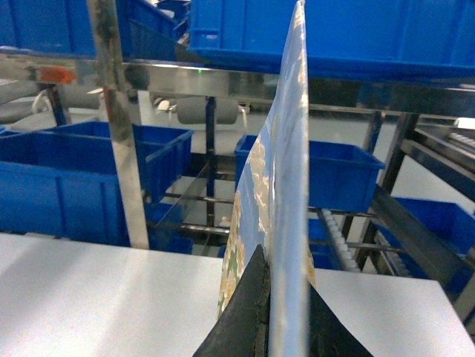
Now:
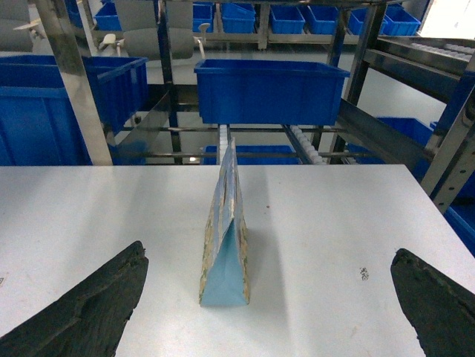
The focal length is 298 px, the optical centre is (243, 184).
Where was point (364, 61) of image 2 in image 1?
[401, 150]
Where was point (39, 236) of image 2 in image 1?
[72, 322]
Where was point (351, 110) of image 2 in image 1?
[386, 197]
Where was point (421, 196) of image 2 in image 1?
[457, 325]
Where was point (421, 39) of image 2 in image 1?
[463, 130]
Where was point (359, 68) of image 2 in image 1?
[396, 156]
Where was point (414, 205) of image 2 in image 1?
[448, 336]
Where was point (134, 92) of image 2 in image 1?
[178, 163]
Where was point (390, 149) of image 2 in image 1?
[425, 252]
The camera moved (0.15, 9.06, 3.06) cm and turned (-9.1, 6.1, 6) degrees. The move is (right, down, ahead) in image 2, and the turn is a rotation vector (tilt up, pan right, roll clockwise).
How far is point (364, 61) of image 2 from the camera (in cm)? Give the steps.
Same point in image 1: (401, 150)
Lens distortion: small
With the camera's turn undone = (401, 150) rotated by (9.1, -6.1, -6) degrees = (360, 89)
Shift in y = 89 - 61 = 28 px
Pixels from centre = 89 - 184 = -95 px
Depth = (focal length * move down - pixels from centre * move ahead) / shift = (298 * 9.06 - (-95) * 3.06) / 28 = (2699.88 - (-290.7)) / 28 = 2990.58 / 28 = 106.8 cm
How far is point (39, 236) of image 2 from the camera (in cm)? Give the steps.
Same point in image 1: (72, 322)
Lens distortion: small
With the camera's turn undone = (72, 322) rotated by (9.1, -6.1, -6) degrees = (53, 293)
Shift in y = 293 - 236 = 57 px
Pixels from centre = 293 - 184 = 109 px
Depth = (focal length * move down - pixels from centre * move ahead) / shift = (298 * 9.06 - 109 * 3.06) / 57 = (2699.88 - 333.54) / 57 = 2366.34 / 57 = 41.5 cm
